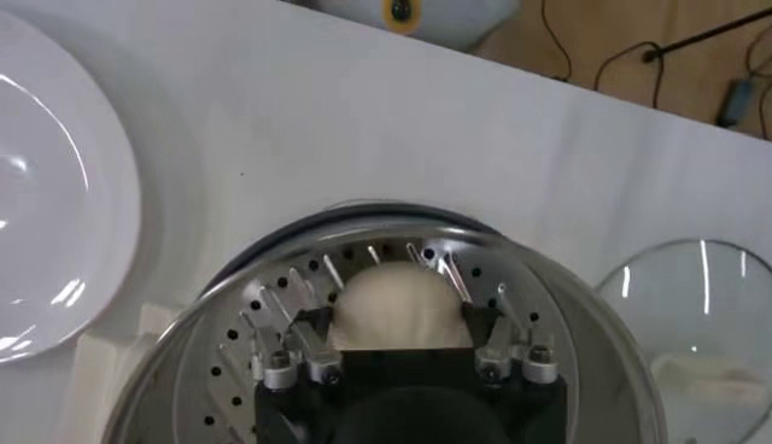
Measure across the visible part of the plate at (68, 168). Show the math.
Real span ≈ 25.4 cm
Edges: (69, 56), (69, 337)
Span in the image = 337 - 56 = 281 px
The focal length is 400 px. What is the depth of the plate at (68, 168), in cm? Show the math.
Depth = focal length * real span / span in the image = 400 * 25.4 / 281 = 36.2 cm
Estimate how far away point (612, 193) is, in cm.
41.4
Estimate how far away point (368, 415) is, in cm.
12.4
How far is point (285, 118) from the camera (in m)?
0.377
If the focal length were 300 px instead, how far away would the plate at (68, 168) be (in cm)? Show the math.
Depth = focal length * real span / span in the image = 300 * 25.4 / 281 = 27.1 cm
